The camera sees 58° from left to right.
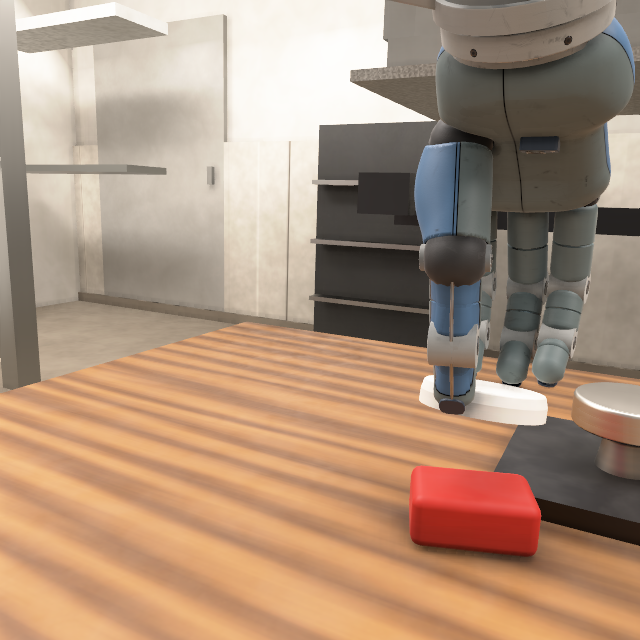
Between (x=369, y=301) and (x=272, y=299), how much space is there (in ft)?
4.057

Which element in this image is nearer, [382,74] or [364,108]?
[382,74]

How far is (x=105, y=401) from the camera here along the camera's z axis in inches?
27.34

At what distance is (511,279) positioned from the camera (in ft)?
1.528

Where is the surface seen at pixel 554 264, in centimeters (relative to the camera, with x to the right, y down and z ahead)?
(17.6, -4.2, 43.5)

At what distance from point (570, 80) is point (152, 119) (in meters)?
5.458

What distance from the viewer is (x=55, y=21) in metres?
4.078

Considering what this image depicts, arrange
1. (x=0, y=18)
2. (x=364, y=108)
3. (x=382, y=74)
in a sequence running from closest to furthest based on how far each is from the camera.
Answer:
(x=382, y=74) → (x=0, y=18) → (x=364, y=108)

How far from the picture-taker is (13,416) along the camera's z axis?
0.640 meters

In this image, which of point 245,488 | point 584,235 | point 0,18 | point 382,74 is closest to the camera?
point 584,235

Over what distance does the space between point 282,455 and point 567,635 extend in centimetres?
29.4

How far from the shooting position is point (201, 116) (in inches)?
195.16

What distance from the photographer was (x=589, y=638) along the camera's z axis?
1.100 feet

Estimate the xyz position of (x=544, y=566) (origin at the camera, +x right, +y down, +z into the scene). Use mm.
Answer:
(156, 171, 401)

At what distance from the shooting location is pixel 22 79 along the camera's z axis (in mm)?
5189

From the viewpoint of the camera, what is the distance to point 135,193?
5.449 m

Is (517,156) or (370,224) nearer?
(517,156)

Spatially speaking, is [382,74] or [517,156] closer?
[517,156]

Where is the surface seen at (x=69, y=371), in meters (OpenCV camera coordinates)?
(-1.566, 0.322, 3.618)

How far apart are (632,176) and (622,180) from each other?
57mm

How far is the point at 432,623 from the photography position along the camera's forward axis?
1.127 ft

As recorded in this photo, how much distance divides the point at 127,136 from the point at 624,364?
14.955ft

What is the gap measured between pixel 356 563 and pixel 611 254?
3796 mm
